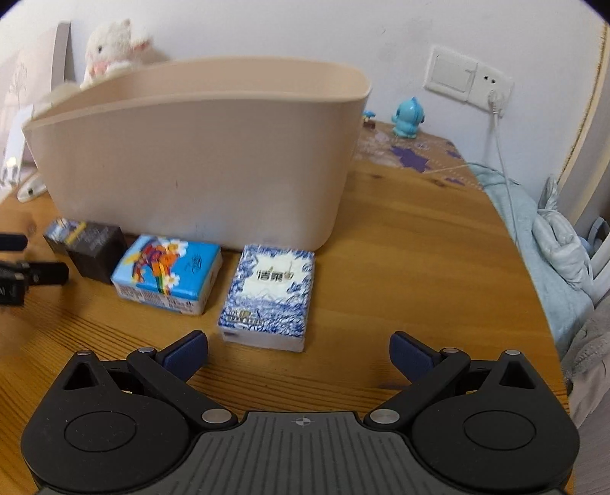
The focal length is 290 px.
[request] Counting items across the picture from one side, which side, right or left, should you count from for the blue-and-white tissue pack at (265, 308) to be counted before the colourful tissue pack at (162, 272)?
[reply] right
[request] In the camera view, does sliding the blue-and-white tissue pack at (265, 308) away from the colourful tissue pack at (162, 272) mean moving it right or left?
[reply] right
